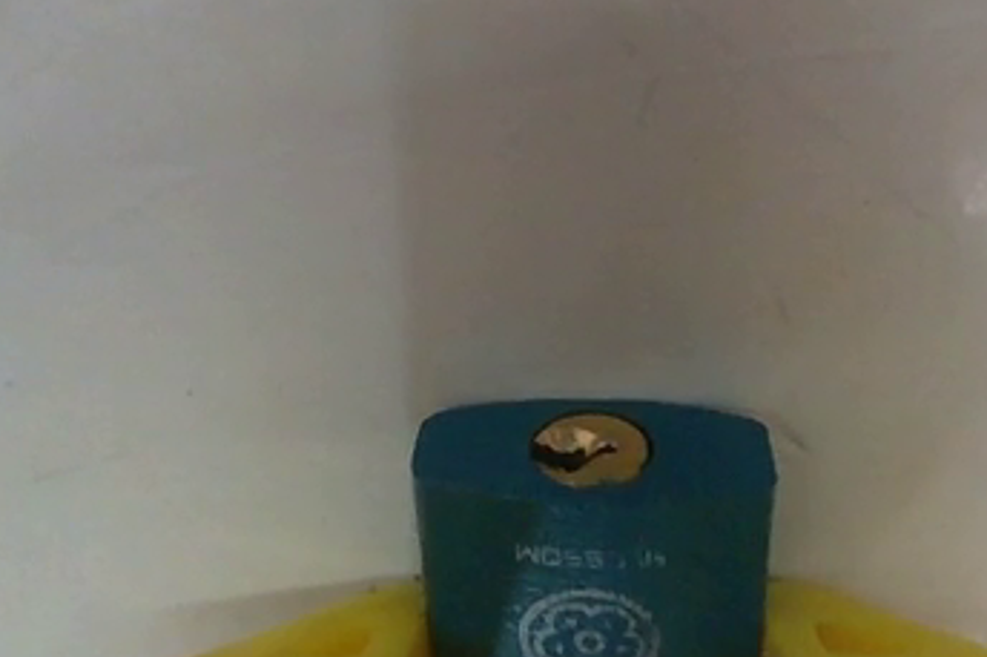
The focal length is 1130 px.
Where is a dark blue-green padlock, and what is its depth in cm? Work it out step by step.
Position in the image: (589, 526)
Edge pixels: (428, 621), (761, 621)
Span in the image = 761 − 428 = 333 px
Real span ≈ 2.3 cm
Distance = focal length × real span / span in the image = 1130 × 2.3 / 333 = 7.8 cm
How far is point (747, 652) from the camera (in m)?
0.08
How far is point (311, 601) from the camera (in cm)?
9.2
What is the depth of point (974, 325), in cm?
7.9
